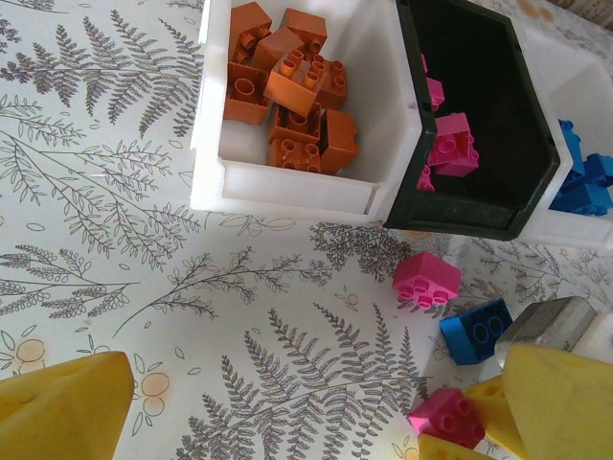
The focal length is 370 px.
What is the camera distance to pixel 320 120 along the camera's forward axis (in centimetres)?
25.5

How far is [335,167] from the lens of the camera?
0.262 meters

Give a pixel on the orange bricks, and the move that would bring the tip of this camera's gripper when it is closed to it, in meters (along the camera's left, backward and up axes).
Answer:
(287, 97), offset (0.016, -0.146, 0.120)

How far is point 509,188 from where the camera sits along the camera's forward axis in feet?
0.937

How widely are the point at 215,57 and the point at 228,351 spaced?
0.494ft

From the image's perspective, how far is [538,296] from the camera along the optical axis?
1.039 feet

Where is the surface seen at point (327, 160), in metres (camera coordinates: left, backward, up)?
(-0.012, -0.254, 0.048)

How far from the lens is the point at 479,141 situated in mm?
315

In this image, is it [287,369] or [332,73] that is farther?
[332,73]

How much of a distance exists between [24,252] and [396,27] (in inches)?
9.92

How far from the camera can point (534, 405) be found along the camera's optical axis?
82mm

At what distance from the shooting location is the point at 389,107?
0.754ft

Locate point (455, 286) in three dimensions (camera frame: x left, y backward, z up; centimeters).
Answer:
(-9.5, -24.3, -3.6)

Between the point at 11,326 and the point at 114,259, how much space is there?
0.172 feet

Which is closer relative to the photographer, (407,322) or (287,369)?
(287,369)

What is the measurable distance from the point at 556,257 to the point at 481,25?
0.713 feet

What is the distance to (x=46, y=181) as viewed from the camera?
0.200 metres

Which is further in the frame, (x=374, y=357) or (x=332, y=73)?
(x=332, y=73)
